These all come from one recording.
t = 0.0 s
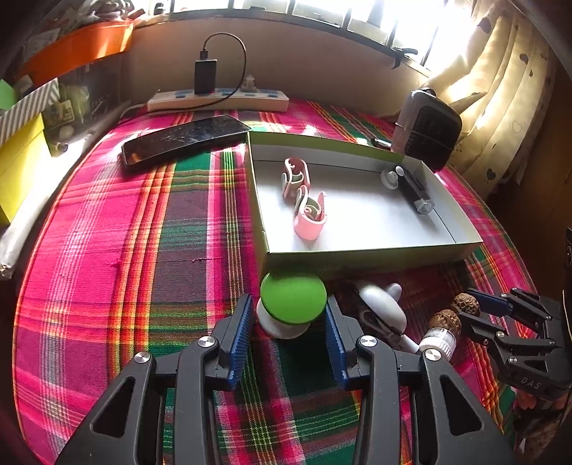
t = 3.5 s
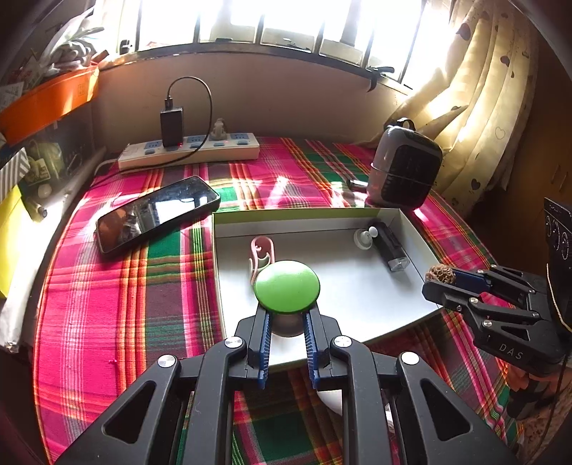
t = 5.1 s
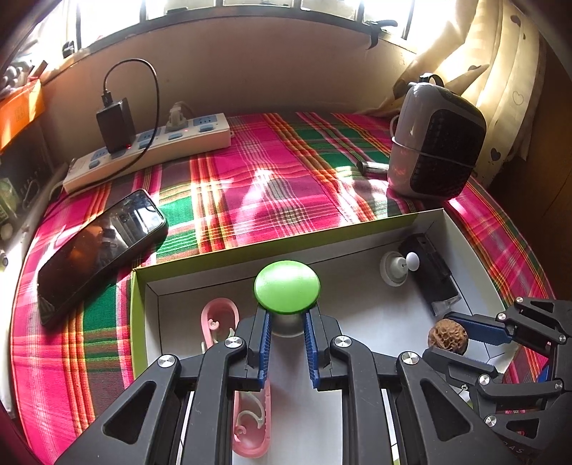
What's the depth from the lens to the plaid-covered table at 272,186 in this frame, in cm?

21.1

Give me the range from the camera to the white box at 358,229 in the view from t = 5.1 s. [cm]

14.0

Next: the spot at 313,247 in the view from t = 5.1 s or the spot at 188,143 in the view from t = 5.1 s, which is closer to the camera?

spot at 313,247 in the view from t = 5.1 s

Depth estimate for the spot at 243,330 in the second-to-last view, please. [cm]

8.7

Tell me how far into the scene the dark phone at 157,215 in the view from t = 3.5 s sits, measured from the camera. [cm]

22.4

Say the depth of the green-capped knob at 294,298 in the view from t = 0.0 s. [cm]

10.4

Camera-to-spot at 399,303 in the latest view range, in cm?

14.2

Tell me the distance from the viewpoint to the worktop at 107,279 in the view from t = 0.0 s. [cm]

11.4

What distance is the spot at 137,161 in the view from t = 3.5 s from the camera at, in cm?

28.8

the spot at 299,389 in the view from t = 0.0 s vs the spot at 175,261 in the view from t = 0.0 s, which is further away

spot at 175,261 in the view from t = 0.0 s

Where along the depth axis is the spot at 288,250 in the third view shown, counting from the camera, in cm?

13.3

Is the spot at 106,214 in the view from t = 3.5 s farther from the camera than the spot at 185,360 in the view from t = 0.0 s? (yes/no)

Yes.

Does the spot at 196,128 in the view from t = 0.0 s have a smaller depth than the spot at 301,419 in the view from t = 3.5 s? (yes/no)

No.

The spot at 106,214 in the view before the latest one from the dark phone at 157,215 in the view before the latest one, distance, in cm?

8.0

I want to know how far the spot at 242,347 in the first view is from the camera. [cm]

8.7

